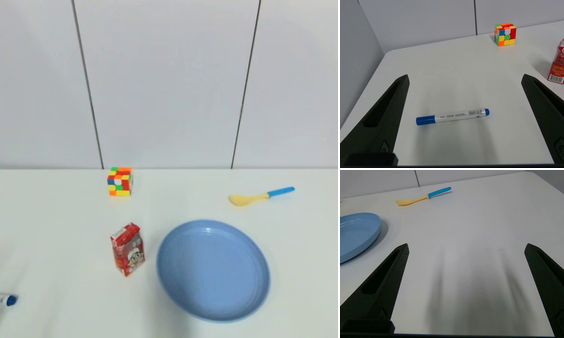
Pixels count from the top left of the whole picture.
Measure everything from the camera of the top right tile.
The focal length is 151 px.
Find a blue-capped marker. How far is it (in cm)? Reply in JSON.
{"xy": [452, 116], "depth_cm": 29.2}
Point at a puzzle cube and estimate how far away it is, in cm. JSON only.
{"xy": [505, 34], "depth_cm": 48.2}
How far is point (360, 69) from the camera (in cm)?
45.1
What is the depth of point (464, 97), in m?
0.345
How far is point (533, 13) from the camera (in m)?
0.583
